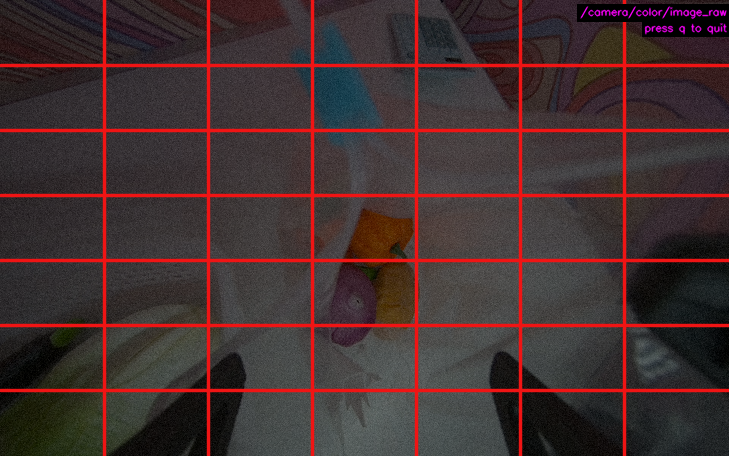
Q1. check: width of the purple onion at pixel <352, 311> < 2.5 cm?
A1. nope

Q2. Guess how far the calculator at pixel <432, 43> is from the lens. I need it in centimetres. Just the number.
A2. 44.2

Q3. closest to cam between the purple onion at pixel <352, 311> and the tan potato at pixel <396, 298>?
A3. purple onion

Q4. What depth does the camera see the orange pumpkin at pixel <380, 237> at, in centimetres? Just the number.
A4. 29.2

